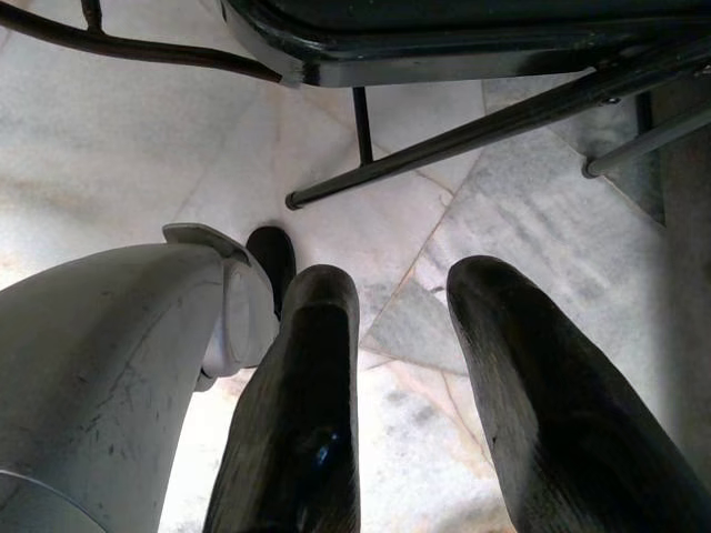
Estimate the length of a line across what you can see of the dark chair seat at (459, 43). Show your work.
Real size: about 20.3 cm
Opposite edges: (242, 43), (649, 43)
Size in the image = 649 - 242 = 407 px
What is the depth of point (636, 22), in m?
0.22
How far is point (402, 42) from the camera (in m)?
0.20
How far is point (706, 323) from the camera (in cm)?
51.9
